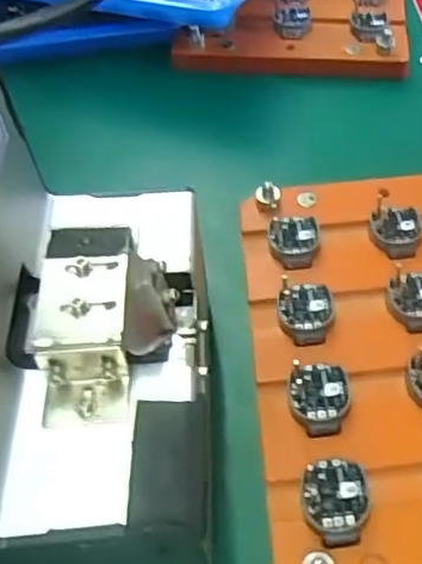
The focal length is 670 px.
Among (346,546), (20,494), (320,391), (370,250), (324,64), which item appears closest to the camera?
(20,494)

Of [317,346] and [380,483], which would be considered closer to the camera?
[380,483]

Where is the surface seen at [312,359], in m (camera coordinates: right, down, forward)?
(0.044, 0.033, 0.286)

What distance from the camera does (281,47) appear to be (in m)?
0.409

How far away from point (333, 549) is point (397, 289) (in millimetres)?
112

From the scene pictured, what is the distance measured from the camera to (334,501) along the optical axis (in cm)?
25.2

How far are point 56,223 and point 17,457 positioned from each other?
0.302ft

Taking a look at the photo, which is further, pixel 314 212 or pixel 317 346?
pixel 314 212

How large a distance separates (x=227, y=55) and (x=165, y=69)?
41 millimetres

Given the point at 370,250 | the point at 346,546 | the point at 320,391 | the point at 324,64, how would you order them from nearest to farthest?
the point at 346,546 < the point at 320,391 < the point at 370,250 < the point at 324,64

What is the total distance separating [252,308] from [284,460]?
2.78 inches

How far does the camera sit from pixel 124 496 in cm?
20.0

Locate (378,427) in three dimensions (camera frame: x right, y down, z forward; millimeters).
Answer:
(68, 58, 269)

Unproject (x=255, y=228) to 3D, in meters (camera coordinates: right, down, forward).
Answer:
(0.023, -0.027, 0.330)

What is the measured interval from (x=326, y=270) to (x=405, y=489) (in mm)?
102

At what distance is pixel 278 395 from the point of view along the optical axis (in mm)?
282

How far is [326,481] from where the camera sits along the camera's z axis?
25.6 centimetres

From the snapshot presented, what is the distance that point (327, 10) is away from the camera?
1.406 ft

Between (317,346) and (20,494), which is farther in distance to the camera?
(317,346)

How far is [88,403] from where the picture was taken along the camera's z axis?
213 millimetres

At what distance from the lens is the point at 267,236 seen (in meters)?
0.321

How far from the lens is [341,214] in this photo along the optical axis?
328 millimetres
